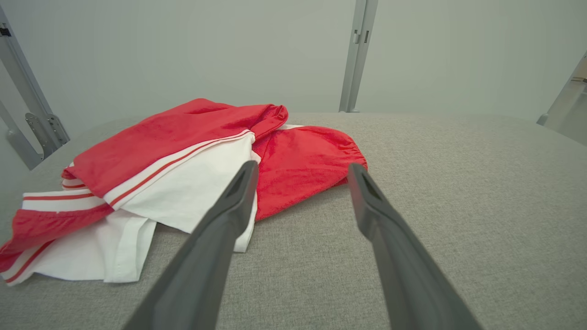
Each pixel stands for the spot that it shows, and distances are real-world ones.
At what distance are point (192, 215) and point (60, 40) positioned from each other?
722mm

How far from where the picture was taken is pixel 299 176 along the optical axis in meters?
0.231

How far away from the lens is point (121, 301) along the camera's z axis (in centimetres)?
15.7

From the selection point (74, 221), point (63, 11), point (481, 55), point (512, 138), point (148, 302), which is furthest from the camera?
point (481, 55)

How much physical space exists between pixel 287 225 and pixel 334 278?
62mm

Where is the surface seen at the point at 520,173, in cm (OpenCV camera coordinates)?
(32.4, 2.2, 30.6)

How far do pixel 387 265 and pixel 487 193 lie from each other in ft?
0.932

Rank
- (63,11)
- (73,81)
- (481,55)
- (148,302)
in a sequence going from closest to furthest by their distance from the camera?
(148,302) → (63,11) → (73,81) → (481,55)

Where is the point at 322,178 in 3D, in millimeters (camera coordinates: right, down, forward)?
(29, 21, 228)

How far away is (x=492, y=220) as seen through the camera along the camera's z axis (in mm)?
231

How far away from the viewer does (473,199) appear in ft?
0.828

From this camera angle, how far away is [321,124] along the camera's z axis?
0.395 metres

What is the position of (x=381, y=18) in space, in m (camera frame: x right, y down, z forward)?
(0.250, -0.399, 0.625)

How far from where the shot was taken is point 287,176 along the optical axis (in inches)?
9.16

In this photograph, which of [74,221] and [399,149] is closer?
[74,221]

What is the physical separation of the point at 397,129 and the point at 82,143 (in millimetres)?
528

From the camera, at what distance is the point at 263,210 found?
212 millimetres

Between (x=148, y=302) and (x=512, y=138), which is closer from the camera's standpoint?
(x=148, y=302)

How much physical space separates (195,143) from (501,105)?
114.4 cm

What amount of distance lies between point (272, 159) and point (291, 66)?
0.479m

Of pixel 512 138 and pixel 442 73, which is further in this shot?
pixel 442 73

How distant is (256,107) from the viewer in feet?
1.007

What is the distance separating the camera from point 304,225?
0.706ft
